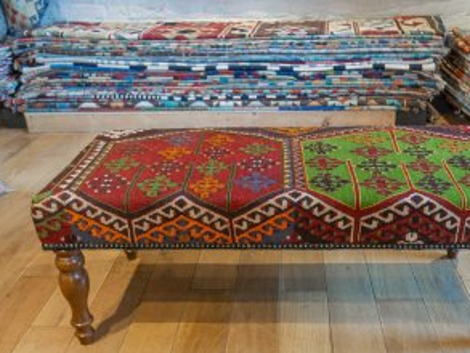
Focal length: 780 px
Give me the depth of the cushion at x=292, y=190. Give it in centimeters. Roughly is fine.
172
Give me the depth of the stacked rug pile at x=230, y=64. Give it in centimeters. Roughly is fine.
315
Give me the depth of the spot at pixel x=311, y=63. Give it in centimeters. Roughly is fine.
313
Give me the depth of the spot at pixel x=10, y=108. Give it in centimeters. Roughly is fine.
330
